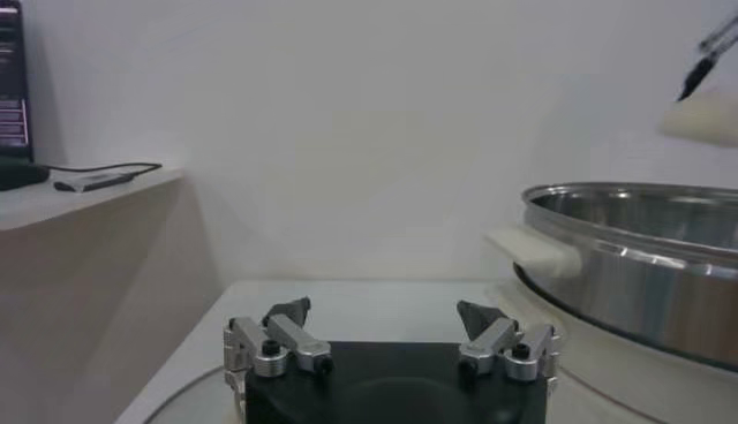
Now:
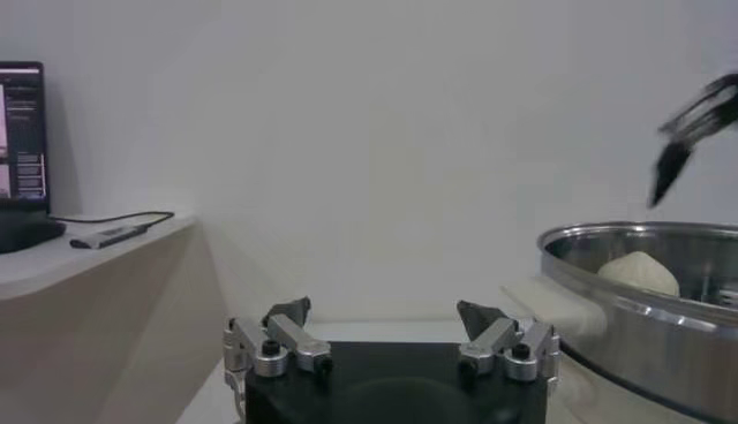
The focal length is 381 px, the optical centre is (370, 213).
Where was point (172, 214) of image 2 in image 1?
[159, 166]
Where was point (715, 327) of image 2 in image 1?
[686, 264]
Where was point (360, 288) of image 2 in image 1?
[347, 247]
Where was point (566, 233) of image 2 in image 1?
[551, 191]
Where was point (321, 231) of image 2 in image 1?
[310, 189]
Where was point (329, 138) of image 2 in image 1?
[320, 95]
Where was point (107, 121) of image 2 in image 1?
[91, 68]
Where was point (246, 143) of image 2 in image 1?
[235, 96]
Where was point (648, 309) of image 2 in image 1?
[624, 250]
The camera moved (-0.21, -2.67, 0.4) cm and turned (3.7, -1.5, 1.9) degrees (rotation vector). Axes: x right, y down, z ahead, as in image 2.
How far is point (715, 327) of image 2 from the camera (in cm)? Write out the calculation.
Match in image 1: (686, 264)
Lens distortion: small
Corrected for the turn = (686, 264) rotated by (-3.7, 1.5, -1.9) degrees = (709, 280)
Parallax in y = 280 - 327 = -47 px
Pixels from centre = 280 - 213 = 67 px
Depth = (focal length * move down - pixels from centre * move ahead) / parallax = (381 * (-2.67) - 67 * 0.4) / (-47) = (-1017.27 - 26.8) / (-47) = -1044.07 / (-47) = 22.2 cm
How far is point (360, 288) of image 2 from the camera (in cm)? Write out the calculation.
Match in image 1: (347, 247)
Lens distortion: small
Corrected for the turn = (347, 247) rotated by (-3.7, 1.5, -1.9) degrees = (358, 273)
Parallax in y = 273 - 288 = -15 px
Pixels from centre = 273 - 213 = 60 px
Depth = (focal length * move down - pixels from centre * move ahead) / parallax = (381 * (-2.67) - 60 * 0.4) / (-15) = (-1017.27 - 24) / (-15) = -1041.27 / (-15) = 69.4 cm
